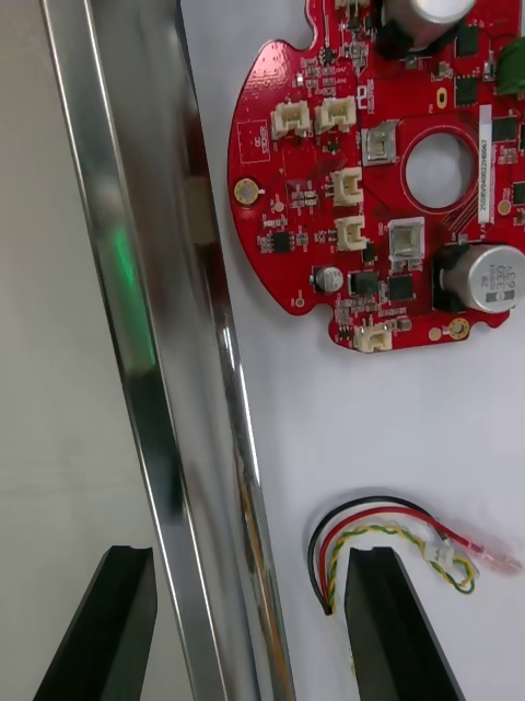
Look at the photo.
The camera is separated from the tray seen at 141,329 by 10.1 centimetres.
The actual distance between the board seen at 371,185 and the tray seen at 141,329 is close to 6.7 centimetres.
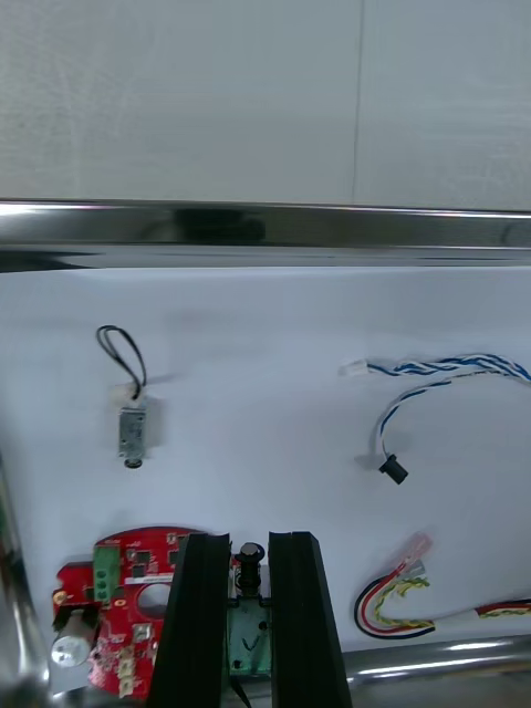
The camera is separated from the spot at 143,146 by 14.2 centimetres.
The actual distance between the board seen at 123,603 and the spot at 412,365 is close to 16.4 centimetres.
